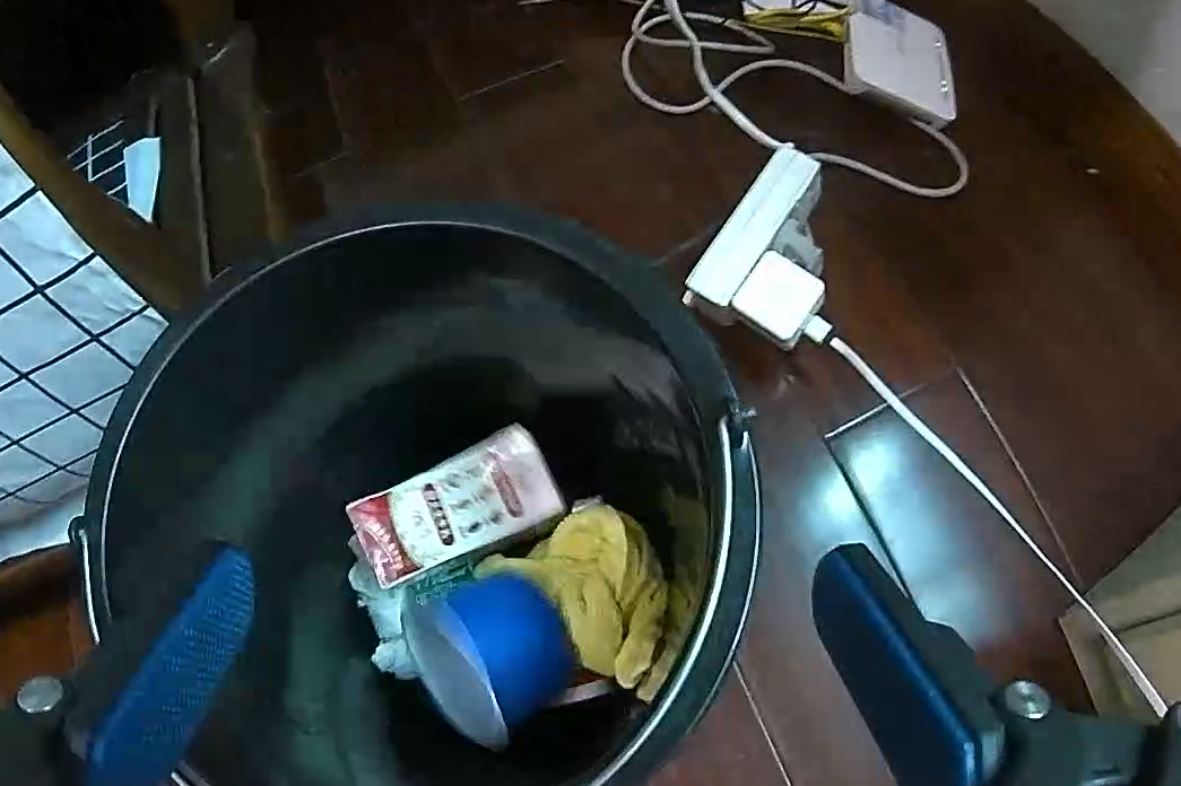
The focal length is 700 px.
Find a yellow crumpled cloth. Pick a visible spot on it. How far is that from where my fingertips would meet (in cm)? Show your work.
Where the fingertips would meet: at (536, 538), depth ≈ 12.9 cm
Yellow crumpled cloth: at (615, 581), depth ≈ 32.0 cm
Ahead = object depth - fingertip depth = 32.0 - 12.9 = 19.1 cm
Right of the fingertips ≈ 4.0 cm
Down from the fingertips ≈ 7.6 cm
Straight-line distance = sqrt(ahead^2 + right^2 + down^2) = sqrt(19.1^2 + 4.0^2 + 7.6^2) = 20.9 cm
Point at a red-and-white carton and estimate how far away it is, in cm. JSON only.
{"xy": [462, 501], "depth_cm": 32.4}
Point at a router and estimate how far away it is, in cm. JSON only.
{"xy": [903, 67], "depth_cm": 53.5}
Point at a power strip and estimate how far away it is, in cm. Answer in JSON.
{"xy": [762, 247], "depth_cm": 44.1}
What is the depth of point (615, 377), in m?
0.282
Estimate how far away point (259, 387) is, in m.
0.297
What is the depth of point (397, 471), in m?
0.386
